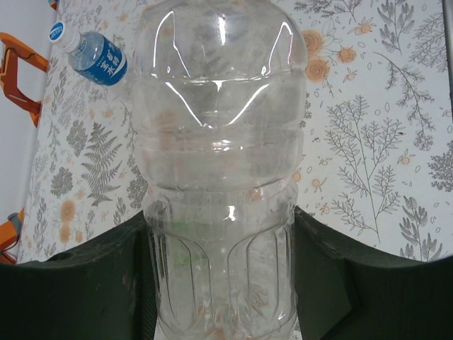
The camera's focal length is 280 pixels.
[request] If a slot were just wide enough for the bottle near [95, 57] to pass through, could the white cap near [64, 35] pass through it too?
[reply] Yes.
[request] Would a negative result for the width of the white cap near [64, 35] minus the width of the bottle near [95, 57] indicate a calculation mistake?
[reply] No.
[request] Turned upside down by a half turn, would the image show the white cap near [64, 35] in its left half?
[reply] No.
